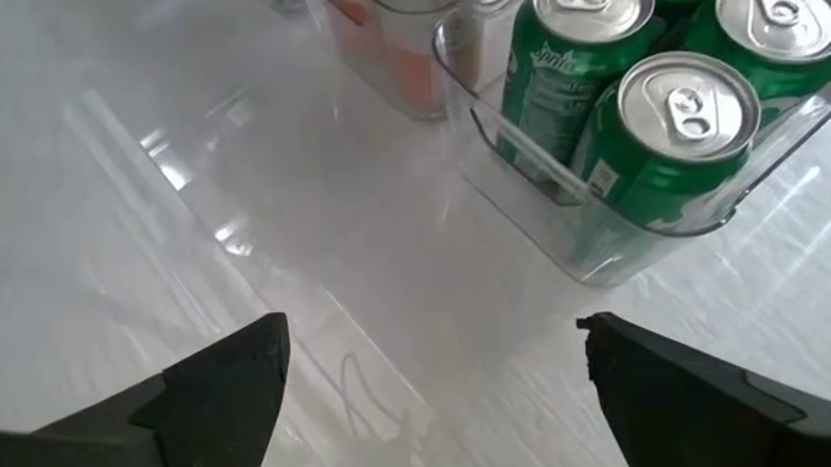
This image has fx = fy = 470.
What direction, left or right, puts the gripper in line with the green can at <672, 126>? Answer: It's right for the green can at <672, 126>.
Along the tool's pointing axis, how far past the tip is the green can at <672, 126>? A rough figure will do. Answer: About 10 centimeters.
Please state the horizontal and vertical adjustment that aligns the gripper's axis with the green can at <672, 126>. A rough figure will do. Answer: You'd move 10 centimeters right and 4 centimeters up.
